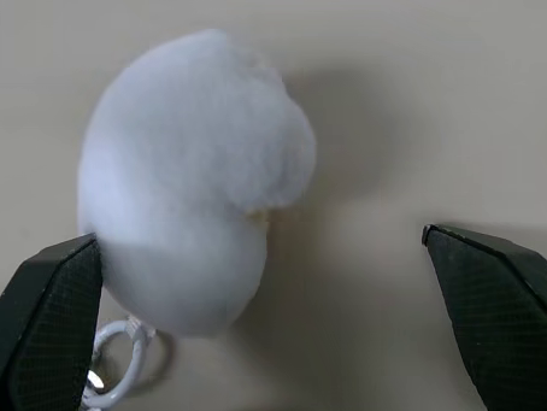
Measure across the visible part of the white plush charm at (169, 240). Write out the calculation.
Real size ≈ 4.0 cm
Edge pixels: (77, 196), (258, 284)
Size in the image = √((258 - 77)² + (284 - 196)²) = 201 px
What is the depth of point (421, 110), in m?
0.112
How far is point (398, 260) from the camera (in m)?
0.107
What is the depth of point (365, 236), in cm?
11.0
